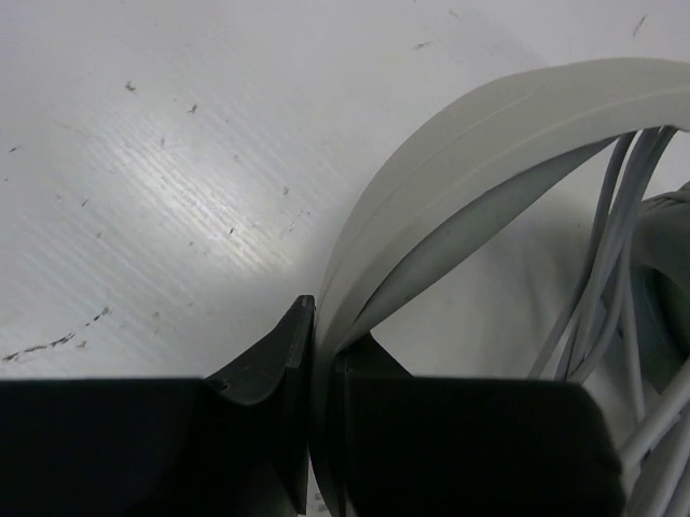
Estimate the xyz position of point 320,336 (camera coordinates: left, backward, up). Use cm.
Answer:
(0.6, -9.8, -1.7)

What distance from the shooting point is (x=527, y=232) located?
20.7 cm

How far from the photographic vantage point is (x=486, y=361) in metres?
0.197

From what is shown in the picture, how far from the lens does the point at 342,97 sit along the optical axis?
0.191 metres

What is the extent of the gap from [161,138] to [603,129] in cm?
15.9

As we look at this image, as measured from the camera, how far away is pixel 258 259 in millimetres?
178

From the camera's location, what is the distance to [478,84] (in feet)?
0.678

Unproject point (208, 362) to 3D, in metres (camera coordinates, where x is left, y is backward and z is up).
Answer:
(0.055, -0.171, -0.041)

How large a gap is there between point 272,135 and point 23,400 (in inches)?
6.49

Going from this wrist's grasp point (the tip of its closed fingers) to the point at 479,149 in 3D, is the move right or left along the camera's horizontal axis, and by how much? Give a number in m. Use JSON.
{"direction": "right", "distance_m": 0.032}

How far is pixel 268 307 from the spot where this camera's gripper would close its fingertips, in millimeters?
38

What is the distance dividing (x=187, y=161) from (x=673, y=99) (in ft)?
0.524

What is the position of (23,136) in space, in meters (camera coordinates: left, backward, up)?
(0.125, -0.162, 0.049)

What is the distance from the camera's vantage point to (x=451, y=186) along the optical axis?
0.080 metres

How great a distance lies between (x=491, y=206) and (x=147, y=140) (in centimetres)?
14.5

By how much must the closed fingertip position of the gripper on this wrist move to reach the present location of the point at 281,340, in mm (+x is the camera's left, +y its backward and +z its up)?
(9, 51, -2)

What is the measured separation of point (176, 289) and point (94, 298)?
1.20 inches

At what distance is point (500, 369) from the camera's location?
0.651 feet

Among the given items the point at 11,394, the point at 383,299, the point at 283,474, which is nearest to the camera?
the point at 11,394

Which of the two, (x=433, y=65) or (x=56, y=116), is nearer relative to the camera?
(x=56, y=116)

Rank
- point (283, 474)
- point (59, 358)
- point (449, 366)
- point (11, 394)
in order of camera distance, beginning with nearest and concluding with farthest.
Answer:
point (11, 394), point (283, 474), point (59, 358), point (449, 366)

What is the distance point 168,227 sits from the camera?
17.1cm

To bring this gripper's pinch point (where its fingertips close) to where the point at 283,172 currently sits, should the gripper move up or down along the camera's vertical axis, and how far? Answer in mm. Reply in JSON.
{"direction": "up", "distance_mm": 55}

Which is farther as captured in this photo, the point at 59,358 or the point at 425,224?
the point at 59,358

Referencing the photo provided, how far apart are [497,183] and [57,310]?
0.538 ft

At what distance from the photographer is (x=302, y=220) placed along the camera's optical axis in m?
0.183

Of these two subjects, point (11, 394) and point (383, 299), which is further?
point (383, 299)
